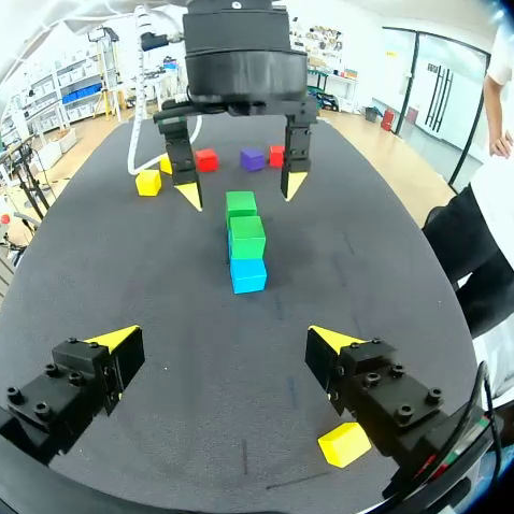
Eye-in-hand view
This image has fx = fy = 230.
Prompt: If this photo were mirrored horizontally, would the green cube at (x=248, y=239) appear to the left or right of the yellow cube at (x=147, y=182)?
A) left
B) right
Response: A

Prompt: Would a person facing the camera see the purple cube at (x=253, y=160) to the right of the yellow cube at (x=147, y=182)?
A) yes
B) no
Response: B

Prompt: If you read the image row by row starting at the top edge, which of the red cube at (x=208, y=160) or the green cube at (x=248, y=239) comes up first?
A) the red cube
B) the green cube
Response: A

